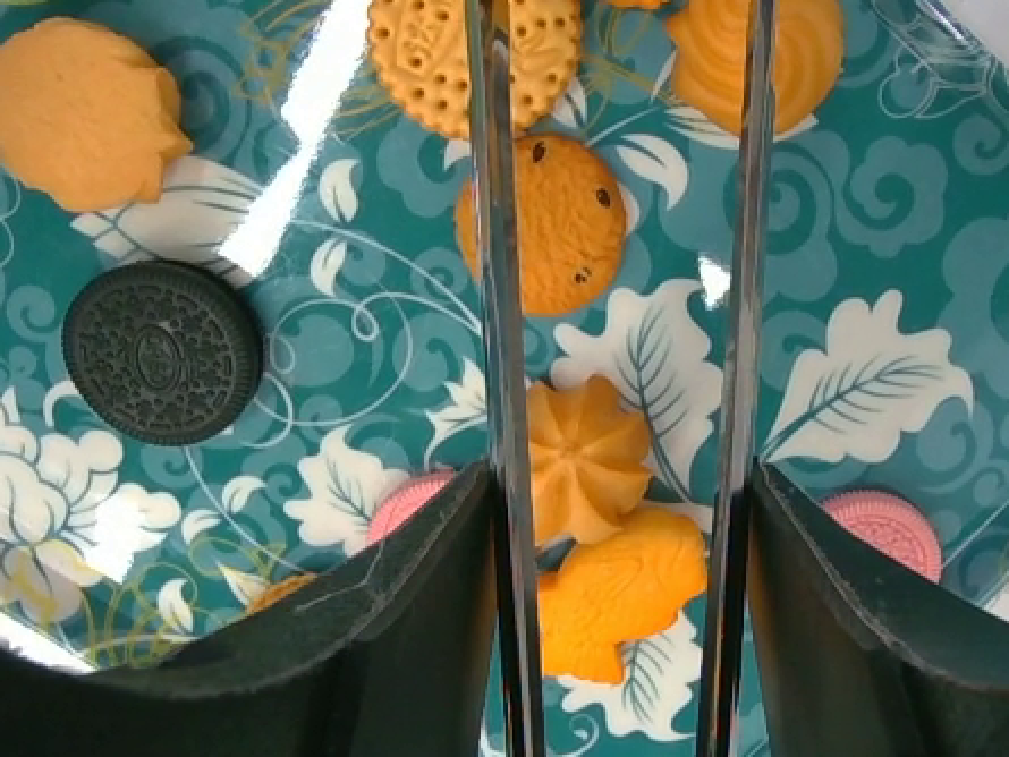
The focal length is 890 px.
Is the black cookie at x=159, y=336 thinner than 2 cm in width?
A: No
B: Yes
A
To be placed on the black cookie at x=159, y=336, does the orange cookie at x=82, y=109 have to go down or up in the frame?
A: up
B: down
B
